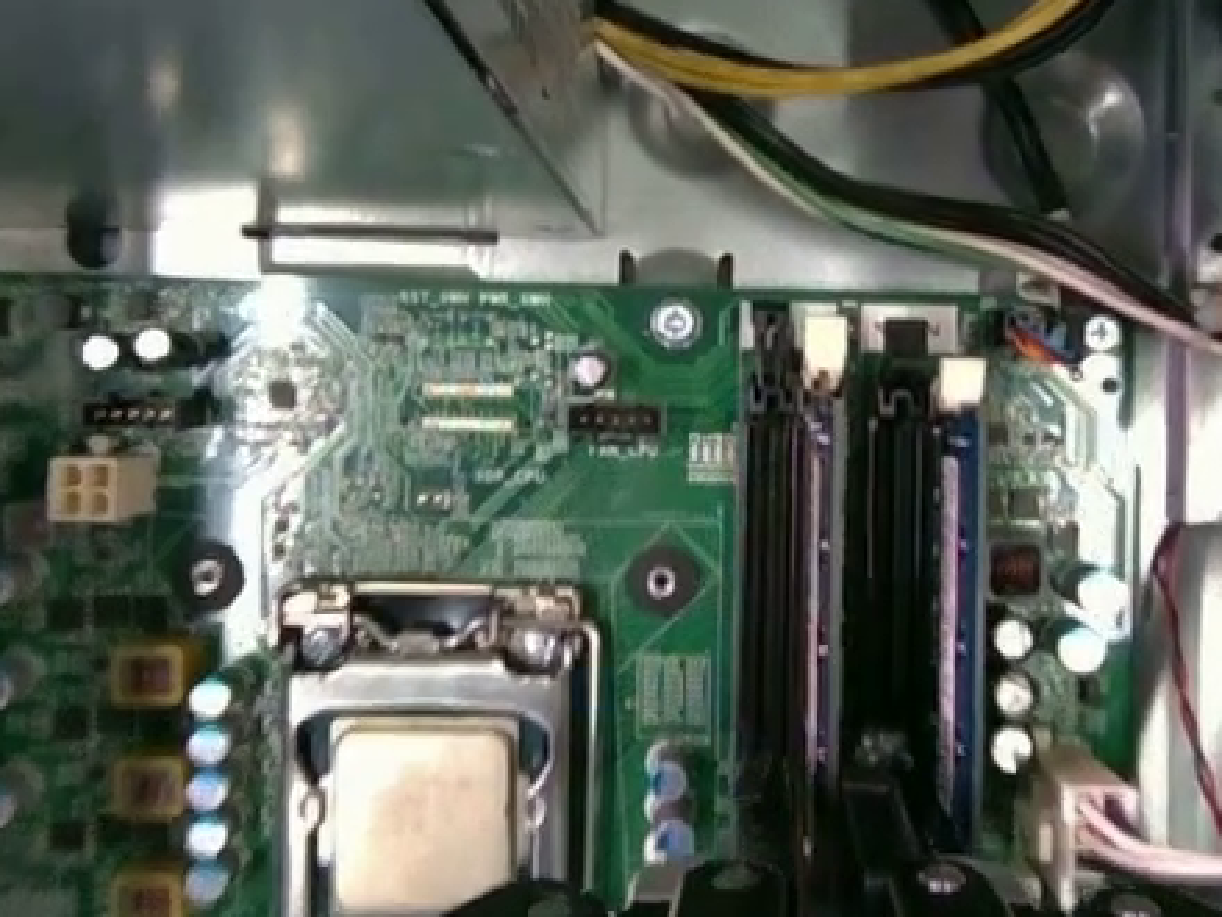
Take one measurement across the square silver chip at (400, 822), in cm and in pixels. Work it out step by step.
Real size ≈ 3.2 cm
Edge pixels: (323, 822), (520, 822)
Size in the image = 520 − 323 = 197 px
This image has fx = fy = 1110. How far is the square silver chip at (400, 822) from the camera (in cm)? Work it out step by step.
Depth = focal length × real size / size in the image = 1110 × 3.2 / 197 = 18.0 cm
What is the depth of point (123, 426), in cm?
18.1
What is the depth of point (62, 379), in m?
0.181
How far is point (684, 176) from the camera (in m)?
0.197
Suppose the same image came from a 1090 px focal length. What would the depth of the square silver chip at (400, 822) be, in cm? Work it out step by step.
Depth = focal length × real size / size in the image = 1090 × 3.2 / 197 = 17.7 cm
